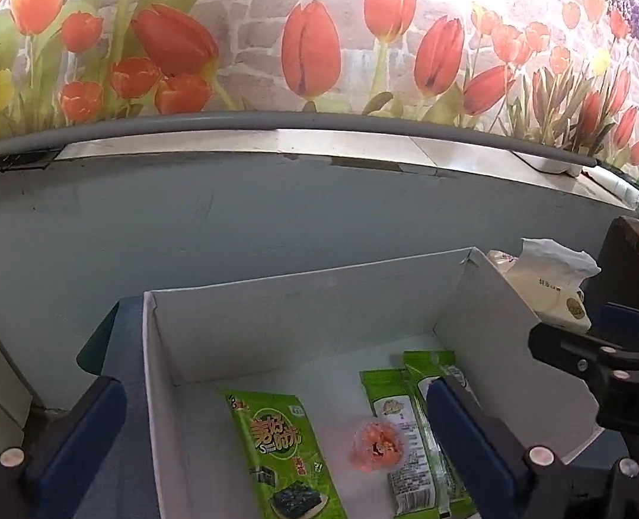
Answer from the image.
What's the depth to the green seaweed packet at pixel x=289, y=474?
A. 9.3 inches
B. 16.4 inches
A
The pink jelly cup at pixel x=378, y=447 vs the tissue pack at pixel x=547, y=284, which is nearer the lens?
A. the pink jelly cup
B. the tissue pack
A
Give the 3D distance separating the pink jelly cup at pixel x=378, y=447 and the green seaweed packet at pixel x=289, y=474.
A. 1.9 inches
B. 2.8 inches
B
